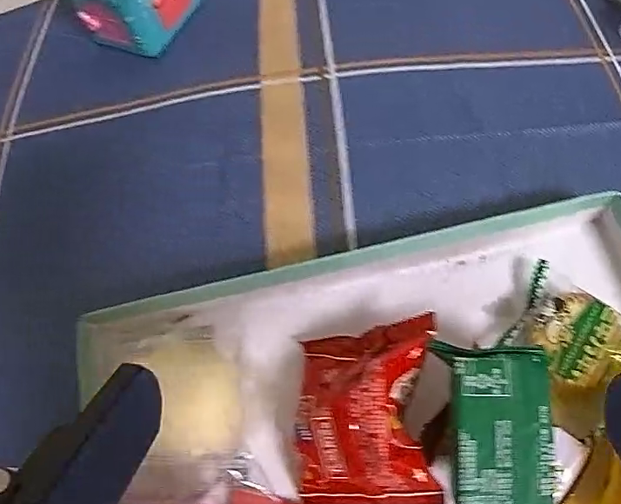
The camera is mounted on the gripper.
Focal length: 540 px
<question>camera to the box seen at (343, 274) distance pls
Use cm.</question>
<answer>26.5 centimetres</answer>
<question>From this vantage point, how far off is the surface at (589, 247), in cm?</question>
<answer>26.8 centimetres</answer>
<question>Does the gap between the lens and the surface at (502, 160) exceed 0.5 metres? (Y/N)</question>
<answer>N</answer>
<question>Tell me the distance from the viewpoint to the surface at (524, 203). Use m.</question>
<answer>0.283 metres</answer>
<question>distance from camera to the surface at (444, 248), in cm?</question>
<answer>26.4 centimetres</answer>
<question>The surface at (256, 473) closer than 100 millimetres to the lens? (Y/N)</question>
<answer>N</answer>
